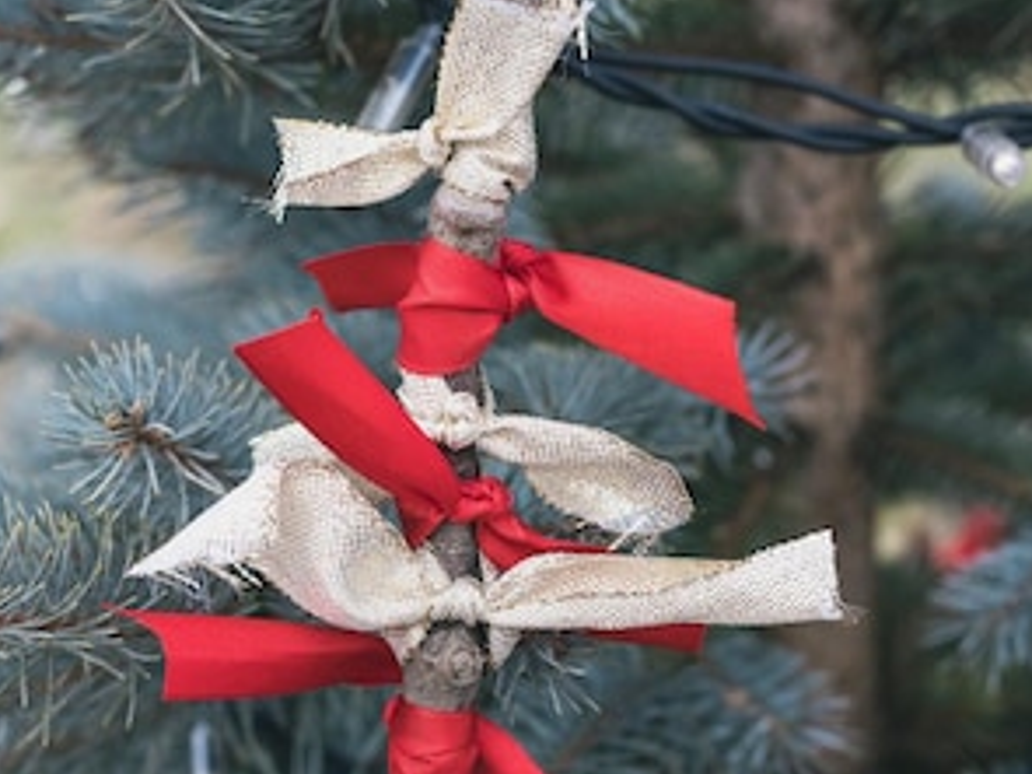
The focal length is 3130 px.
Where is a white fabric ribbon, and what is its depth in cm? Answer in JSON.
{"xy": [509, 604], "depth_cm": 49.9}
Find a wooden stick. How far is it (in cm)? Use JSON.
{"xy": [474, 232], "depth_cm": 49.8}
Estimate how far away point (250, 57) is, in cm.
57.4
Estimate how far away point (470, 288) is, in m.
0.50
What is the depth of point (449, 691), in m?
0.51
